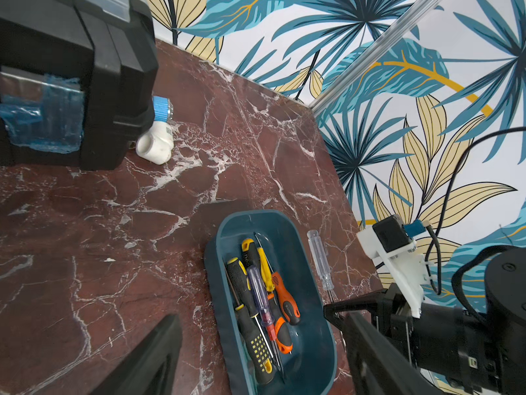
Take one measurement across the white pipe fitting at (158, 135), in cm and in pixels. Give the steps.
Physical span ≈ 6.3 cm
Edge pixels: (148, 160), (165, 122)
Span in pixels = √((165 − 148)² + (160 − 122)²) = 42 px
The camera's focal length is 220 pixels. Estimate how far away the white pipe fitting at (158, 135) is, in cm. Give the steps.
Distance from the camera = focal length × physical span ÷ span in pixels = 220 × 6.3 ÷ 42 = 33.0 cm
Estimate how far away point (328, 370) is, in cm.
31.9
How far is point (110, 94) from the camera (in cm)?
18.0
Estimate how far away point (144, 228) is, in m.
0.291
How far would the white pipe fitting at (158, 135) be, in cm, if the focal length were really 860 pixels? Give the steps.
Distance from the camera = focal length × physical span ÷ span in pixels = 860 × 6.3 ÷ 42 = 129.0 cm
